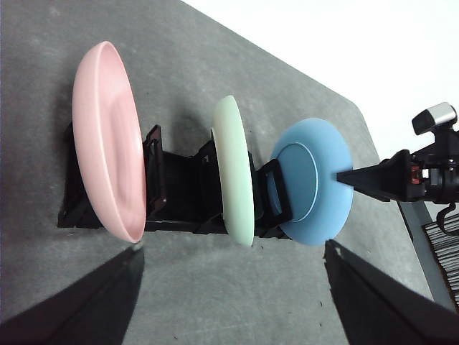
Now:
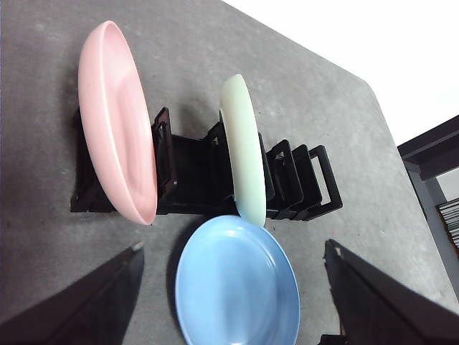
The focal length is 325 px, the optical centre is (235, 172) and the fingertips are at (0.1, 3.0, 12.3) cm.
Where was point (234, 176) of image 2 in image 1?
[223, 194]
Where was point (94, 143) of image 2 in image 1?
[85, 161]
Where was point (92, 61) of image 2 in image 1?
[88, 80]
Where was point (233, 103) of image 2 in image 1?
[224, 124]
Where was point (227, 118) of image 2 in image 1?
[218, 137]
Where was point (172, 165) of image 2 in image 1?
[162, 182]
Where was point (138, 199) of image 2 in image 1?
[126, 215]
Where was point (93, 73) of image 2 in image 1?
[88, 93]
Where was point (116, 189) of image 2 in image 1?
[104, 204]
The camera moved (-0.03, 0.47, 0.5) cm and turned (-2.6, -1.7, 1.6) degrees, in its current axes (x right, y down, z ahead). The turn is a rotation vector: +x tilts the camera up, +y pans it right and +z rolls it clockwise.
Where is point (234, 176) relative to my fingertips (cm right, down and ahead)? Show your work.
Same point in image 1: (223, 194)
Lens distortion: small
Corrected for the turn = (223, 194) rotated by (2.6, 1.7, -1.6) degrees = (233, 179)
Disparity in y = 179 - 176 = 3 px, too small to triangulate
Estimated depth ~ 37.9 cm
Right of the camera = (x - centre x) * depth / focal length = (234 - 235) * 37.9 / 325 = -0.1 cm
Down from the camera = (y - centre y) * depth / focal length = (176 - 172) * 37.9 / 325 = 0.5 cm
From the fingertips = (right, down, depth) - fingertips = (-0.1, 0.5, 37.9) - (0.1, 3.0, 12.3) = (-0.2, -2.5, 25.6) cm
If I closed now, would that point be between the fingertips? no
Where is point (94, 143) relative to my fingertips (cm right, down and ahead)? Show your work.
Same point in image 1: (85, 161)
Lens distortion: small
Corrected for the turn = (85, 161) rotated by (2.6, 1.7, -1.6) degrees = (96, 150)
Disparity in y = 150 - 143 = 7 px, too small to triangulate
Estimated depth ~ 24.4 cm
Right of the camera = (x - centre x) * depth / focal length = (94 - 235) * 24.4 / 325 = -10.6 cm
Down from the camera = (y - centre y) * depth / focal length = (143 - 172) * 24.4 / 325 = -2.2 cm
From the fingertips = (right, down, depth) - fingertips = (-10.6, -2.2, 24.4) - (0.1, 3.0, 12.3) = (-10.7, -5.2, 12.1) cm
If I closed now, would that point be between the fingertips? no
